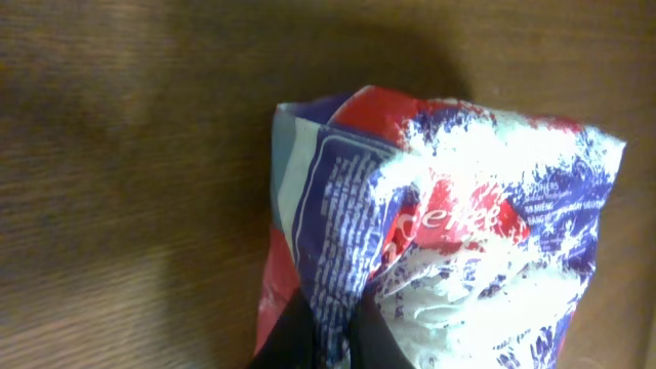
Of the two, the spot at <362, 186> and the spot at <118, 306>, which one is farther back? The spot at <118, 306>
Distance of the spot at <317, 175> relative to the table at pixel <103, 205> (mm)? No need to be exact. 62 mm
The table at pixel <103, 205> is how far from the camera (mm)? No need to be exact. 92 mm
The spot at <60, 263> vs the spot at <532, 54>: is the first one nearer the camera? Yes
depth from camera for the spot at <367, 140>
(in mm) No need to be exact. 74 mm
